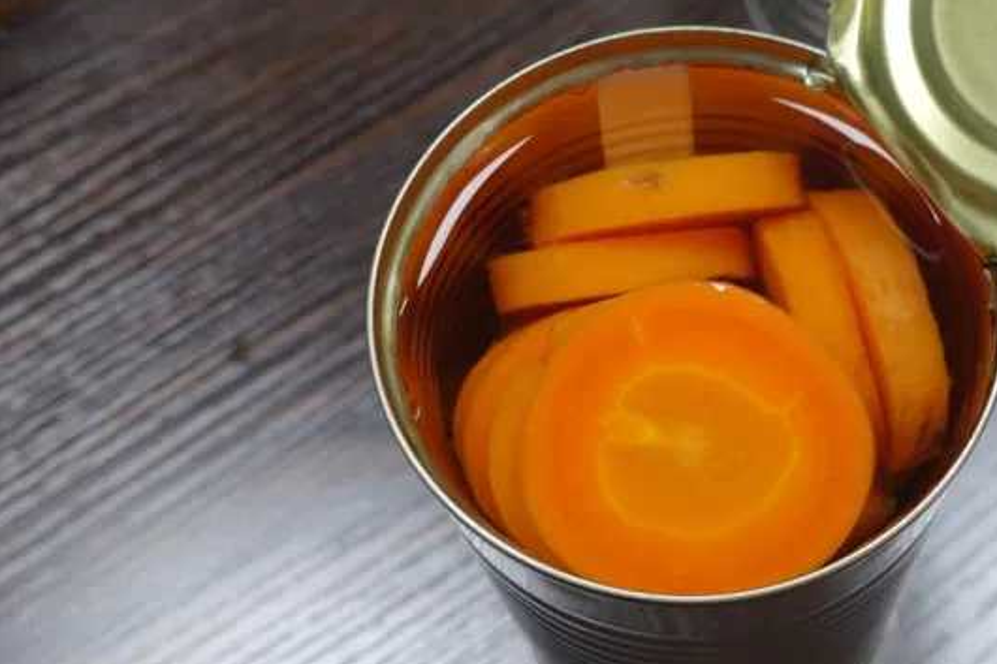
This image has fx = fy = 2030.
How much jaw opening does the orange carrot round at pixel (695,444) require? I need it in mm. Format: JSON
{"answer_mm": 42}
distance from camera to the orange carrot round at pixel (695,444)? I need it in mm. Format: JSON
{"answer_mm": 249}
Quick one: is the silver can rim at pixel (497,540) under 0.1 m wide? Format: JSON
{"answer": true}
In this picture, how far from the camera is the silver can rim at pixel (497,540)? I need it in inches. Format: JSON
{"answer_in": 8.8}
